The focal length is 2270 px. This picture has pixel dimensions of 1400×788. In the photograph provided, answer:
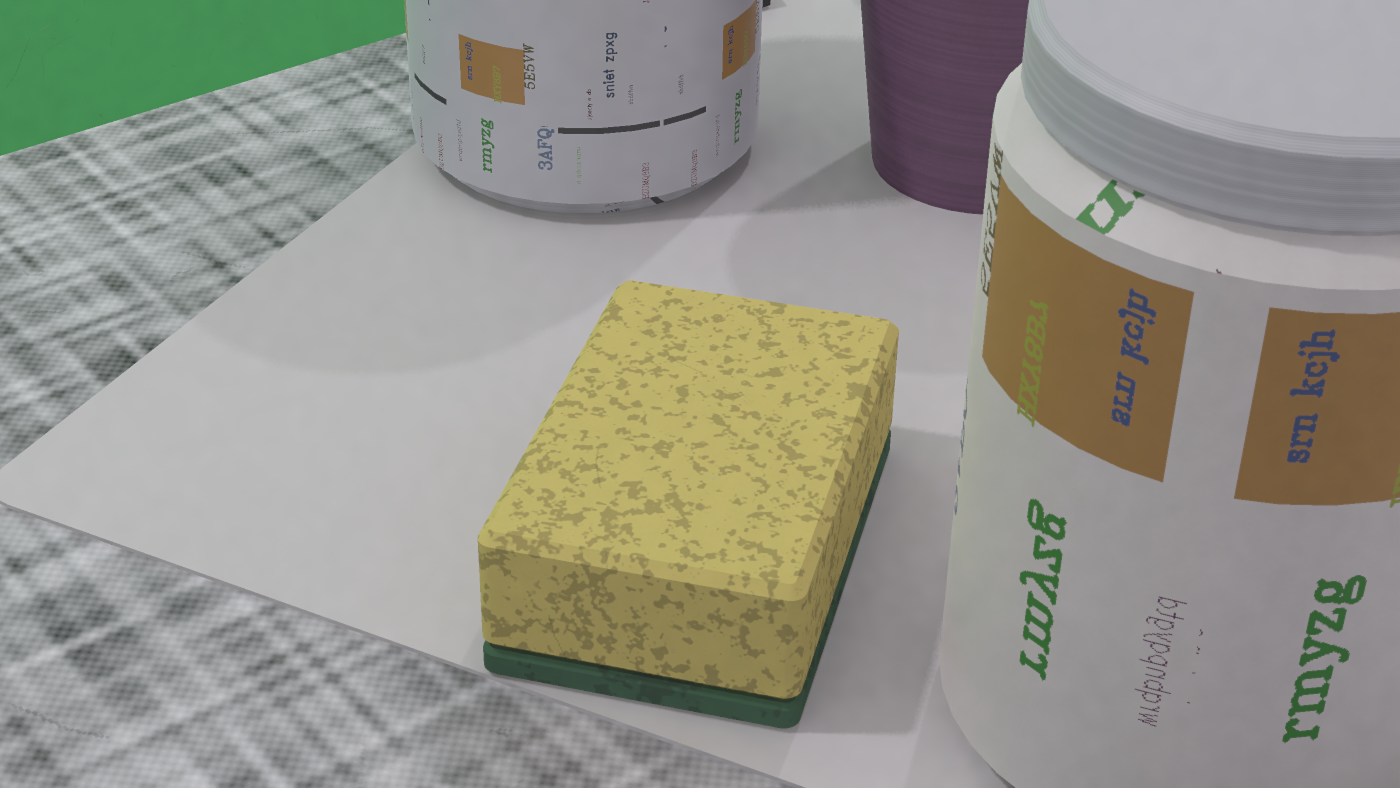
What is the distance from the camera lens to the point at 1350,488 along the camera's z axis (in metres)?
0.322

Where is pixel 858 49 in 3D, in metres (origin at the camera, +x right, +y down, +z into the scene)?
(0.043, -0.094, 0.618)

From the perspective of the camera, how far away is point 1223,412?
1.039 feet

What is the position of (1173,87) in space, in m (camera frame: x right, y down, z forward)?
(0.064, -0.041, 0.307)

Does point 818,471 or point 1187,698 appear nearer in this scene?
point 1187,698

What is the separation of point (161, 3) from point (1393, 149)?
0.760m

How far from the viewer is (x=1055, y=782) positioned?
36.8 cm

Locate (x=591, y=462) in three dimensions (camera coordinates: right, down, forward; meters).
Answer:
(-0.019, 0.012, 0.406)

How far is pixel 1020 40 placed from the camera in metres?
0.513

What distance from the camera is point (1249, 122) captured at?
0.980ft

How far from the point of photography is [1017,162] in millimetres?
329

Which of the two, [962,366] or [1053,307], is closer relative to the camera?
[1053,307]

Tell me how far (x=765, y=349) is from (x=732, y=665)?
2.89 inches

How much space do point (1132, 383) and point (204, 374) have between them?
0.233 metres

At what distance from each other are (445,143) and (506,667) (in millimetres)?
177

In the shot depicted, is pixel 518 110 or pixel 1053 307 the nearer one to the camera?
pixel 1053 307

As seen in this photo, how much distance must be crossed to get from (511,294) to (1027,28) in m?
0.204

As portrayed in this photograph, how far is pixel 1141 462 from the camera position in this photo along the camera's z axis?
32.7 centimetres

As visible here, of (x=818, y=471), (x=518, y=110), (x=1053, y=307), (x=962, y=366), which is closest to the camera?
(x=1053, y=307)

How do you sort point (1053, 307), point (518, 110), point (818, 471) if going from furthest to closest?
1. point (518, 110)
2. point (818, 471)
3. point (1053, 307)

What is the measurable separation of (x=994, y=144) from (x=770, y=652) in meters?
0.099

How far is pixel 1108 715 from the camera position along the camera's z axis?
354mm

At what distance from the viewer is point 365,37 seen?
104.6 cm
